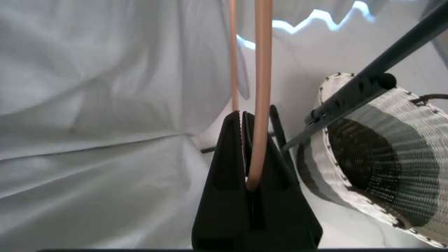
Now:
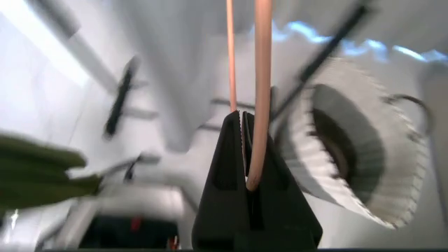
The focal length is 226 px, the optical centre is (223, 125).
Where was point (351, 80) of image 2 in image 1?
hidden
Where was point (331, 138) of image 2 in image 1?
[356, 139]
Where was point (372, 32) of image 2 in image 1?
out of view
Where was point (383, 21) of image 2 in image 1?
out of view
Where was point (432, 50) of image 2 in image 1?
out of view
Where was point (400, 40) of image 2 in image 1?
out of view
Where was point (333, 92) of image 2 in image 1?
hidden
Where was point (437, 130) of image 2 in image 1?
out of view
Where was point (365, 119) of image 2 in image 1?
[391, 118]
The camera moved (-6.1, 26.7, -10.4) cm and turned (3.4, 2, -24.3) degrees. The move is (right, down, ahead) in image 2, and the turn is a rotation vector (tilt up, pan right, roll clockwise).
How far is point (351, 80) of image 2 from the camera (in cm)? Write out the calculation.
Match in image 1: hidden, so can't triangulate
Depth by eye ≈ 79.6 cm
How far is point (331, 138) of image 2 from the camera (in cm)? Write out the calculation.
Match in image 1: (356, 139)
Lens distortion: small
With the camera's turn undone = (356, 139) rotated by (-3.4, -2, 24.3) degrees = (327, 203)
Parallax in y = 203 − 138 = 65 px
Pixels from centre = 203 − 125 = 78 px
Depth = (focal length × move down − pixels from centre × move ahead) ÷ parallax = (226 × 26.7 − 78 × (-10.4)) ÷ 65 = (6034.2 − (-811.2)) ÷ 65 = 6845.4 ÷ 65 = 105.3 cm
